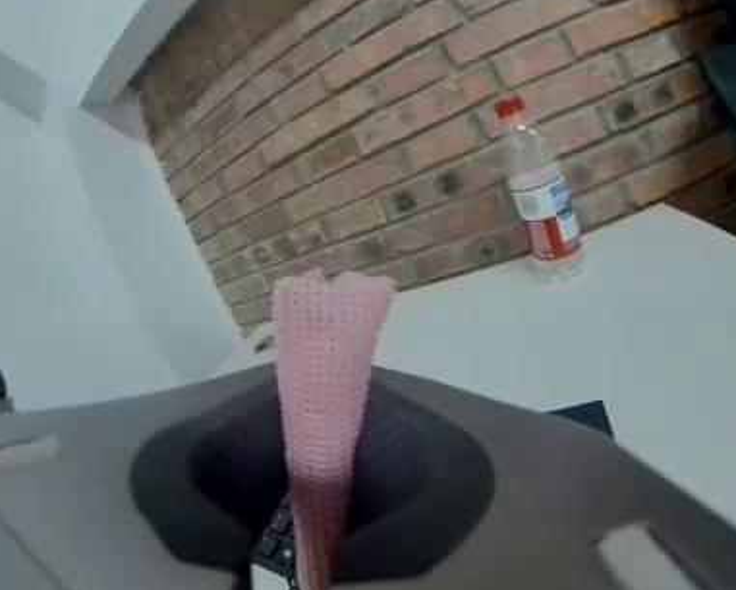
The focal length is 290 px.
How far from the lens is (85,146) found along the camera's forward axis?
40.2 centimetres

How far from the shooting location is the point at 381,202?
1.523ft

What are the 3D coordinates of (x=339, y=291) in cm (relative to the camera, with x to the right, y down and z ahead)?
(-0.7, -0.1, 7.4)

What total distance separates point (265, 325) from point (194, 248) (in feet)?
0.872

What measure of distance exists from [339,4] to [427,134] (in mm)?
264

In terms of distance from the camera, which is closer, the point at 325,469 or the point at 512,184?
the point at 325,469

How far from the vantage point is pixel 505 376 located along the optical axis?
10.67 inches

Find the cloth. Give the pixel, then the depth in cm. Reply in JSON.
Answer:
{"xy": [329, 376], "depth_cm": 7.8}

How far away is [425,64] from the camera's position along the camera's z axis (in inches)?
13.51

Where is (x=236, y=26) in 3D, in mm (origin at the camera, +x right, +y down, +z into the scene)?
(-238, -494, 359)

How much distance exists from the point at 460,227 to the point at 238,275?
487 mm

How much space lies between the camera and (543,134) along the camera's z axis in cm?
35.2

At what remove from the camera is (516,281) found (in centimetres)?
39.6

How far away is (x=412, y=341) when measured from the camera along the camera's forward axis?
1.275 ft

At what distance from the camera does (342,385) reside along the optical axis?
8.2 cm

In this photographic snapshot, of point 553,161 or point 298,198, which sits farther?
point 298,198

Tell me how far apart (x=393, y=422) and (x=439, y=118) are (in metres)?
0.427

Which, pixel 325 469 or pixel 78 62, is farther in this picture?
pixel 78 62
